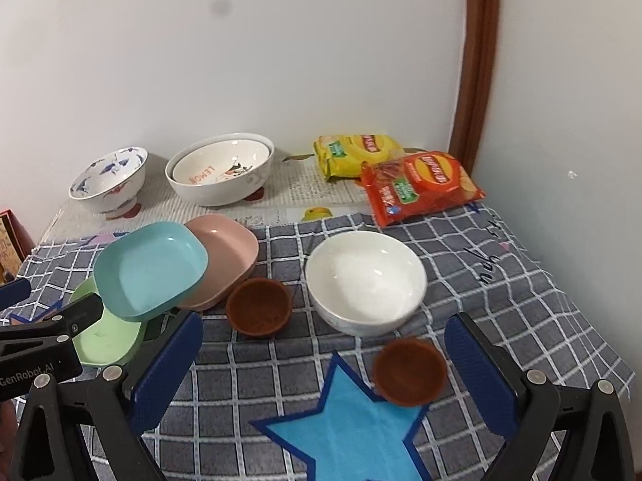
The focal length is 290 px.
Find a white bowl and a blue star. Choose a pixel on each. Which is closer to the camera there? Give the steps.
White bowl: at (365, 282), depth ≈ 32.8 cm
Blue star: at (353, 441), depth ≈ 20.6 cm
Depths: 20.6 < 32.8
Answer: blue star
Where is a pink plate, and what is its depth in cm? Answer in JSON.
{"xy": [229, 244], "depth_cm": 38.4}
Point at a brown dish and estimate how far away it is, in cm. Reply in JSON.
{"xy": [410, 374], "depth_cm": 24.4}
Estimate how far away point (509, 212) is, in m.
0.540
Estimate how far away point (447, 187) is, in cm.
42.1
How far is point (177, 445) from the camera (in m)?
0.190
